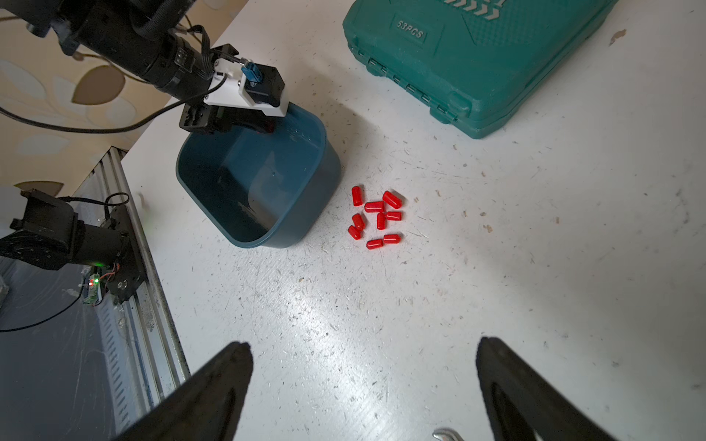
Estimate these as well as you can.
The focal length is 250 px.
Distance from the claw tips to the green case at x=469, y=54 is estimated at 0.27 meters.
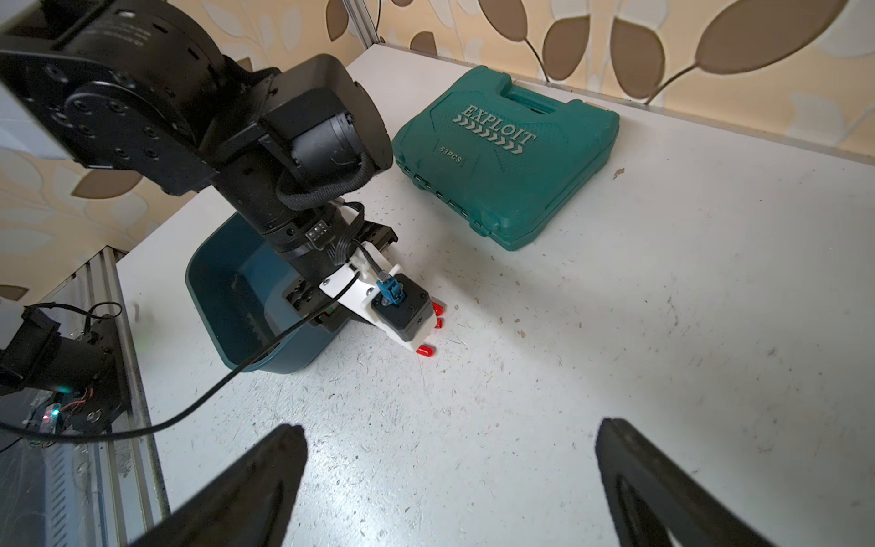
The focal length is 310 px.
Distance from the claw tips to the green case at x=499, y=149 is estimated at 0.33 meters.
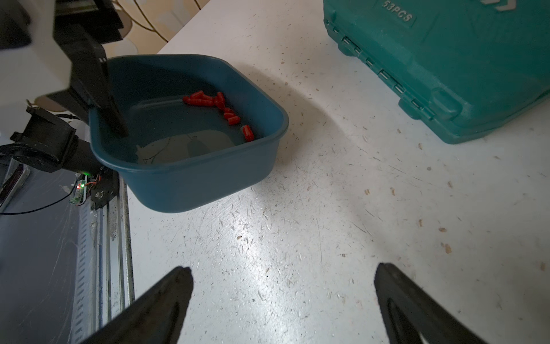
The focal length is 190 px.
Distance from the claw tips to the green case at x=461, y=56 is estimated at 0.22 meters.
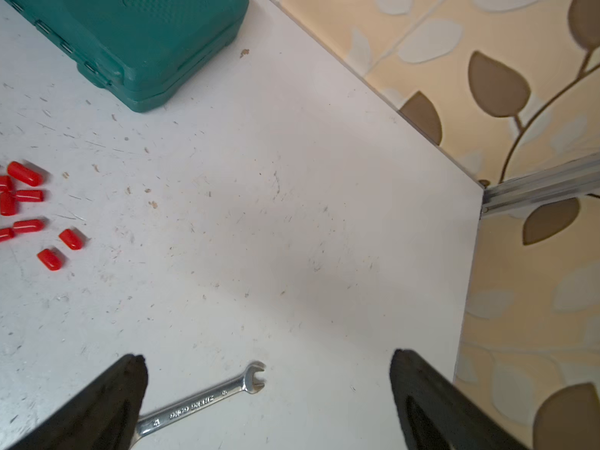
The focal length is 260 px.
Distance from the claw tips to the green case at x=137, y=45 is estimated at 0.28 meters.
